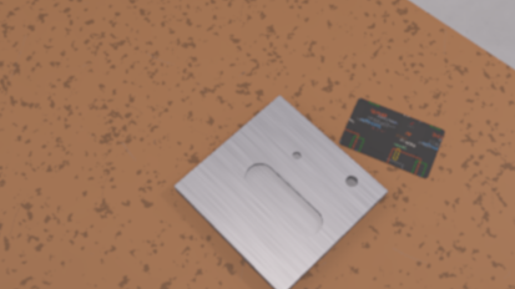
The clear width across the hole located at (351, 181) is 11 millimeters.
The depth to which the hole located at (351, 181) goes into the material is 8 millimeters.
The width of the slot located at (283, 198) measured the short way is 27 millimeters.
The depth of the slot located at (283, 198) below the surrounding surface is 4 millimeters.
